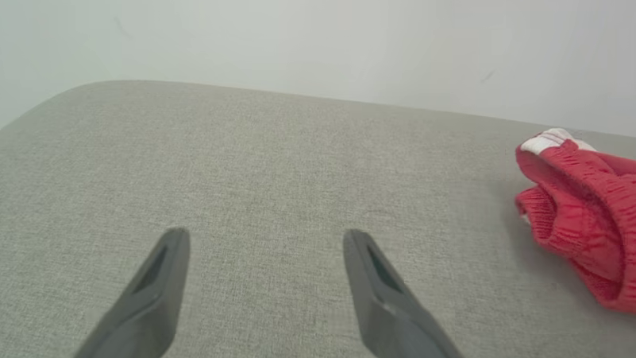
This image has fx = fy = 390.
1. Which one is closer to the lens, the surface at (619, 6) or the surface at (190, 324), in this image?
The surface at (190, 324)
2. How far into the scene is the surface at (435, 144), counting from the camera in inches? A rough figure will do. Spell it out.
Fifteen inches
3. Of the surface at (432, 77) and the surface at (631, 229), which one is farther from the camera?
The surface at (432, 77)
